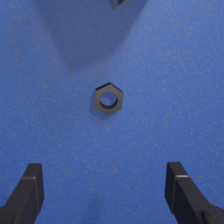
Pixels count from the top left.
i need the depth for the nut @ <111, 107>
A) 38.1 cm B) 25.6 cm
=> B
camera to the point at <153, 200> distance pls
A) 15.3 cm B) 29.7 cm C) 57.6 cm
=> B
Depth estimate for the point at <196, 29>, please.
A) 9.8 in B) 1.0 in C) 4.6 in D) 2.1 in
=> A
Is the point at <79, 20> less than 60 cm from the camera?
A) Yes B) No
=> A
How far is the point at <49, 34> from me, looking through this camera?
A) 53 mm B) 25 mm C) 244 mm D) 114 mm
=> C
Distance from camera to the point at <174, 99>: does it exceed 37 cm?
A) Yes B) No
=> B
